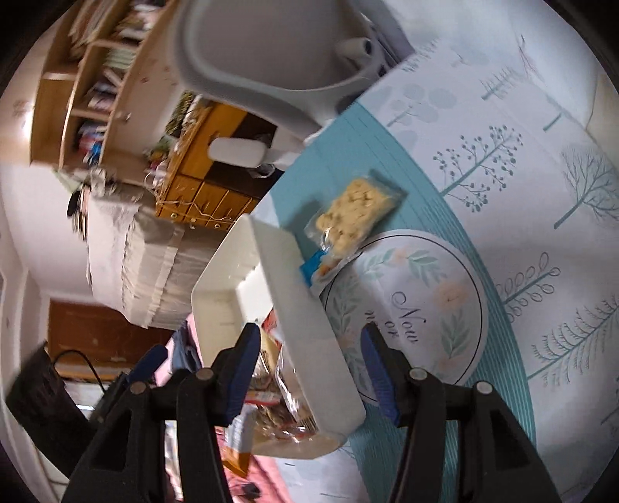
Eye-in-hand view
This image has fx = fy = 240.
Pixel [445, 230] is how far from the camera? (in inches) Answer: 8.2 in
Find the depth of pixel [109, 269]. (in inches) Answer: 54.0 in
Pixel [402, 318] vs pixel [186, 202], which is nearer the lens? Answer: pixel [402, 318]
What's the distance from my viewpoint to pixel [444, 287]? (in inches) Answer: 8.1 in
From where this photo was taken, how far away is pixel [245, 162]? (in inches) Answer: 18.8 in
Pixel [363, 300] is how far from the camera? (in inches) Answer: 10.5 in
